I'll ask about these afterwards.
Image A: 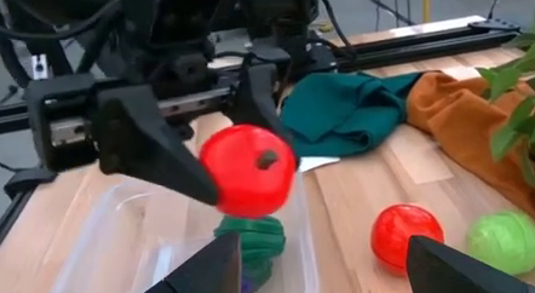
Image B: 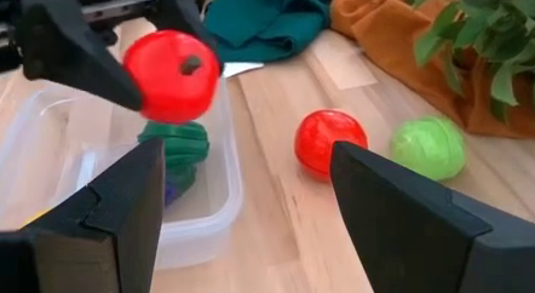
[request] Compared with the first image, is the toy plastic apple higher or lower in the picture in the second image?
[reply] Higher
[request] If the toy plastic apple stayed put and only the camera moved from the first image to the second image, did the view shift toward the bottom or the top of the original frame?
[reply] The bottom
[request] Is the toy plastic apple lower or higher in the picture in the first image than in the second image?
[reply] Lower
